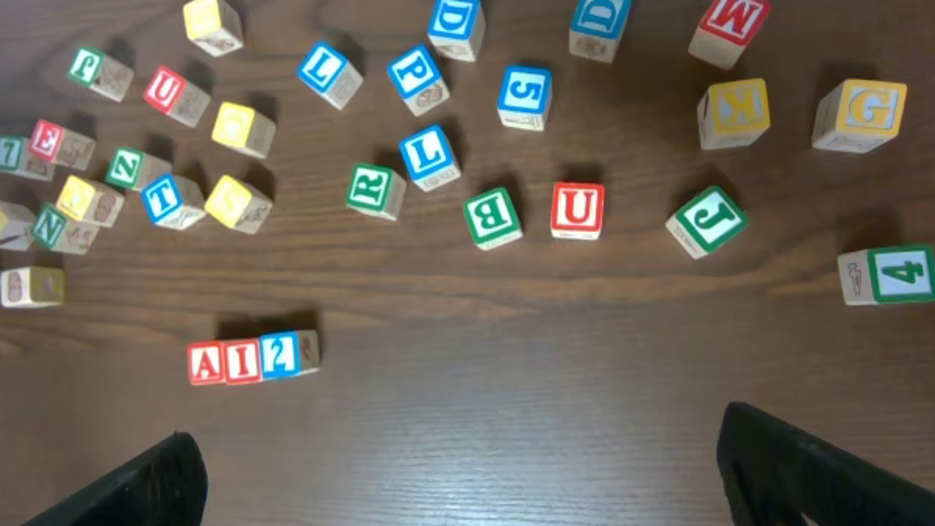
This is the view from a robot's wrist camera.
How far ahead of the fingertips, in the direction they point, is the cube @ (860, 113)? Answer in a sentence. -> The cube @ (860, 113) lies ahead of the gripper tips, along the gripper axis, by 22.1 centimetres.
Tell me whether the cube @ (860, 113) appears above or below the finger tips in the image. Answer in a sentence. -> In the image, the cube @ (860, 113) is above the finger tips.
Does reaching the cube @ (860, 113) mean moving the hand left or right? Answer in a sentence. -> In this image, the cube @ (860, 113) sits on the gripper's right.
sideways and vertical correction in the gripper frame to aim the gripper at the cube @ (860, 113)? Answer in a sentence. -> The sideways and vertical offset from the gripper's axis to the cube @ (860, 113) is 23.0 centimetres to the right and 3.7 centimetres up.
